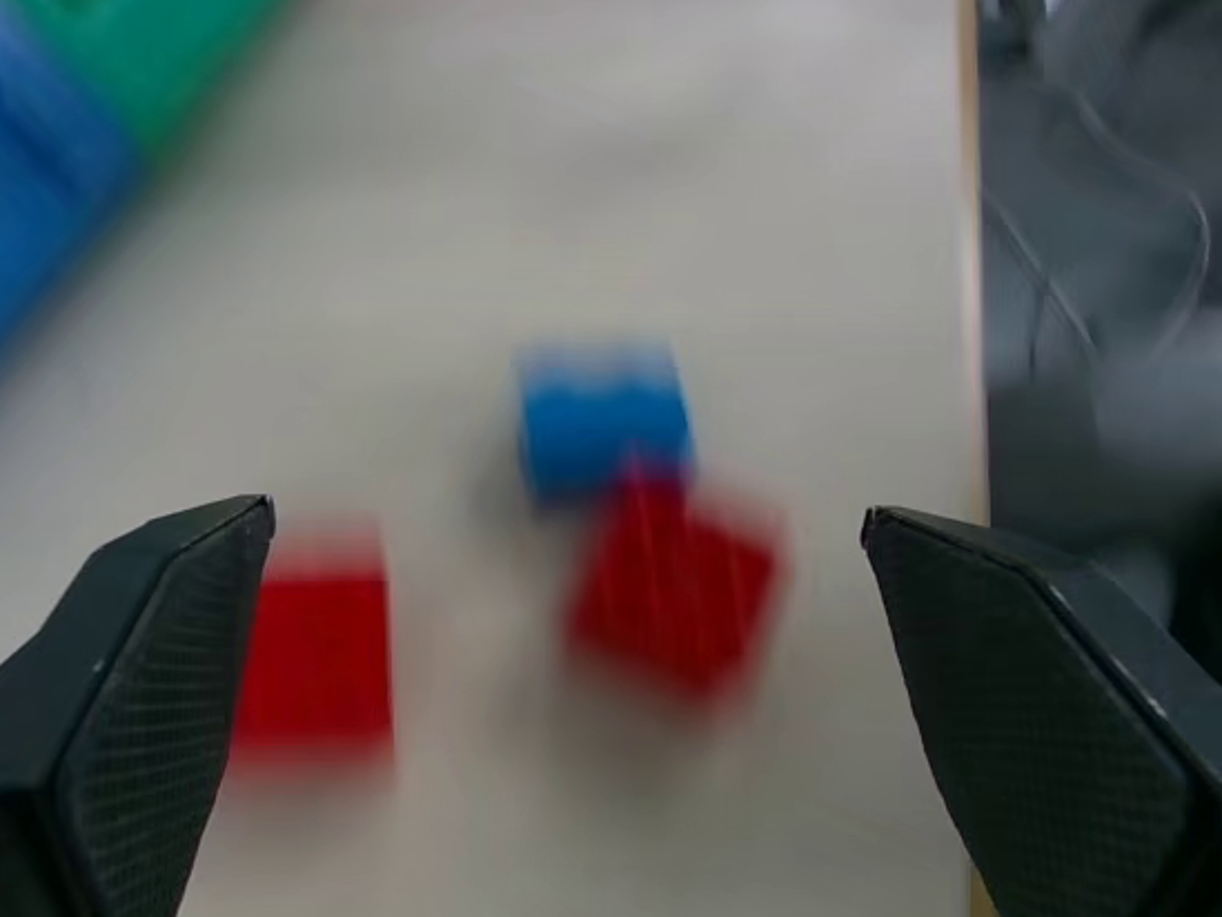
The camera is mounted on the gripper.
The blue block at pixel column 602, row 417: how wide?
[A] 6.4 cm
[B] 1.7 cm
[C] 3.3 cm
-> C
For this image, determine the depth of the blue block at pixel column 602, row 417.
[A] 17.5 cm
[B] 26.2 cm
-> A
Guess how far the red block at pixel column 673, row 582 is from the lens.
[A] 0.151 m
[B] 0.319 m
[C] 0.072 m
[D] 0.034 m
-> A
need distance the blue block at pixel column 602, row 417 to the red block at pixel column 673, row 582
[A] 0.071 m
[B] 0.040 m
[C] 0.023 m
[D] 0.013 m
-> B
